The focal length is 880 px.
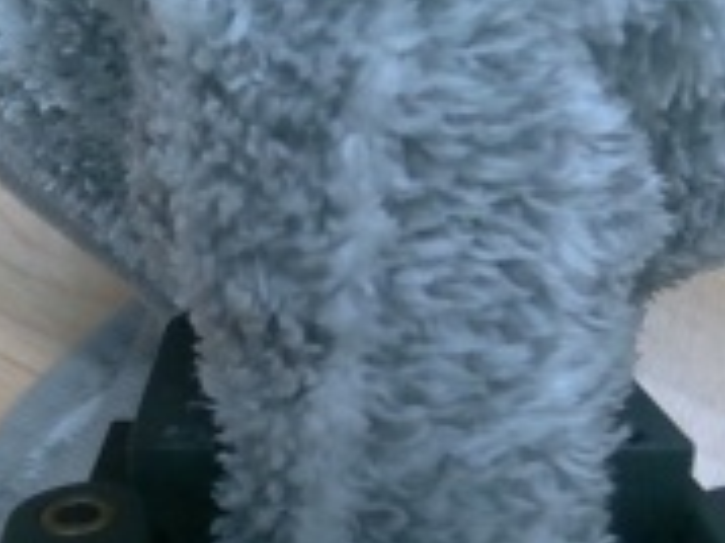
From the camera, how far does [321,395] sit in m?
0.066

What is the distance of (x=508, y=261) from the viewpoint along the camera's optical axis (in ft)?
0.215

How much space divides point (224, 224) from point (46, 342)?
7.2cm

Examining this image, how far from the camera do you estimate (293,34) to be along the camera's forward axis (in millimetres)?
63

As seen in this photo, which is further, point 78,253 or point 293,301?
point 78,253

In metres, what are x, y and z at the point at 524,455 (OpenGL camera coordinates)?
(0.012, -0.014, -0.067)

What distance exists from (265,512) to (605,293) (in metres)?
0.031

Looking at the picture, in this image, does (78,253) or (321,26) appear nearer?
(321,26)

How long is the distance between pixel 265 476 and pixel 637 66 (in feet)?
0.137

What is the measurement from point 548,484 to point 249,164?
0.033 metres

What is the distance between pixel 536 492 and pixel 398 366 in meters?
0.015

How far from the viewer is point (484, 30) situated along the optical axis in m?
0.064

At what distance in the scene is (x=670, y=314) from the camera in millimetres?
140

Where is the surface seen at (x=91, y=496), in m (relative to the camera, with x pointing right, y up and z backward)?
(-0.024, -0.020, -0.074)

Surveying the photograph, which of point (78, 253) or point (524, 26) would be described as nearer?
point (524, 26)

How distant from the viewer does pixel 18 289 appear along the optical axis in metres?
0.129

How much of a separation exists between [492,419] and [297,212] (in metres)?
0.021

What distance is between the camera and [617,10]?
6.6 centimetres

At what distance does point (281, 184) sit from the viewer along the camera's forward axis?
0.064 metres

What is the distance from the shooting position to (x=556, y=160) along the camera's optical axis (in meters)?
0.065

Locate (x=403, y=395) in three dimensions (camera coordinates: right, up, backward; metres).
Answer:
(0.003, -0.009, -0.066)
